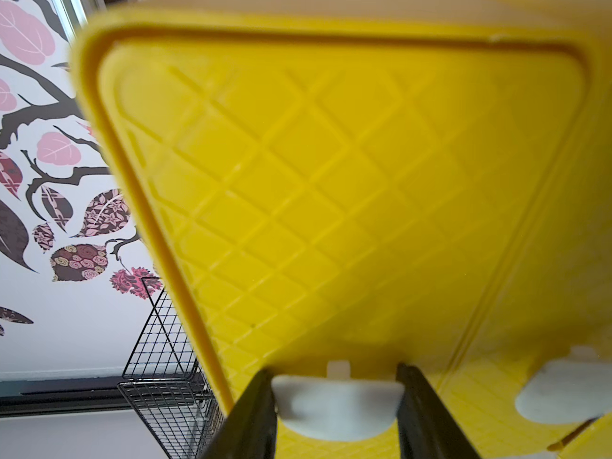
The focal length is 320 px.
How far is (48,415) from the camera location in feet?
2.52

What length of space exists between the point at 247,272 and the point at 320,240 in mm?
18

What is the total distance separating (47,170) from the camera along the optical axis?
1.514 feet

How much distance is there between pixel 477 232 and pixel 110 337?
804mm

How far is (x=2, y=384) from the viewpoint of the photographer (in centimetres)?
79.3

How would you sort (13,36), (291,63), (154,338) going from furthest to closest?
(154,338) > (13,36) > (291,63)

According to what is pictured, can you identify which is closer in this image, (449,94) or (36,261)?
(449,94)

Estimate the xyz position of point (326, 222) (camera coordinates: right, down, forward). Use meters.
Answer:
(0.004, -0.001, 0.058)

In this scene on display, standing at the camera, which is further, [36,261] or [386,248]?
[36,261]

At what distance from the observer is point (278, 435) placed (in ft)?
0.41

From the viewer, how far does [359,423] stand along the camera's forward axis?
0.301ft

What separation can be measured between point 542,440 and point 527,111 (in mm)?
157

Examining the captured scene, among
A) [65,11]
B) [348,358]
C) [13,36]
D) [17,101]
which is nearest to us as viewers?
[348,358]

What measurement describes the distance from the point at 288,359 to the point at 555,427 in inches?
4.87

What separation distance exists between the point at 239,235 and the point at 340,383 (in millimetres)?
48

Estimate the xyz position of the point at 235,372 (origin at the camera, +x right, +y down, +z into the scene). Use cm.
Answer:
(-1.9, 3.8, 9.5)

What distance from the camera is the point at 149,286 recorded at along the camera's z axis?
1.993ft

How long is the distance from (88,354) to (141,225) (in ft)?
2.79

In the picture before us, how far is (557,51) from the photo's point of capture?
3.7 cm

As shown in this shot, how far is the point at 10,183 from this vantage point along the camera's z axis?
47.5 cm

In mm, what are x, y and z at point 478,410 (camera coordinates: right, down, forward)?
(63, 61, 114)

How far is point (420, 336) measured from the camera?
0.09 metres

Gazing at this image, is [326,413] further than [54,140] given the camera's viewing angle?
No
